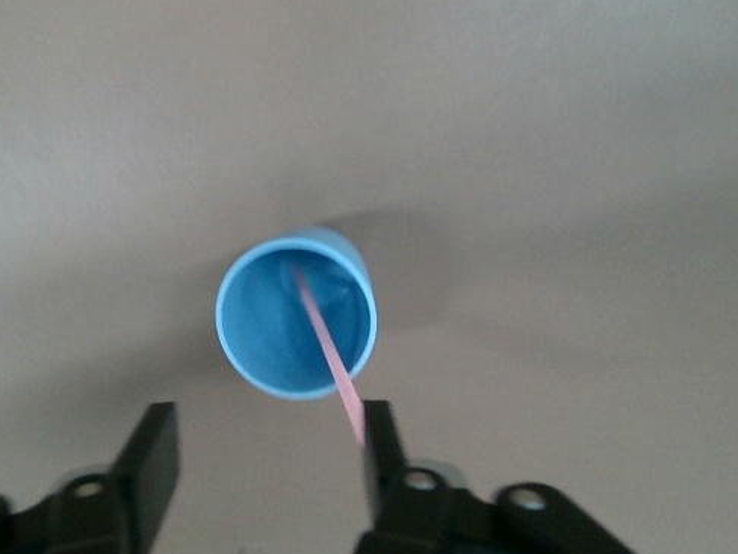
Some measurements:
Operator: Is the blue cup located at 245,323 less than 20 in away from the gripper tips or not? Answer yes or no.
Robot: yes
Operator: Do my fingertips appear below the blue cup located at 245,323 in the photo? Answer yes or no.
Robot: yes
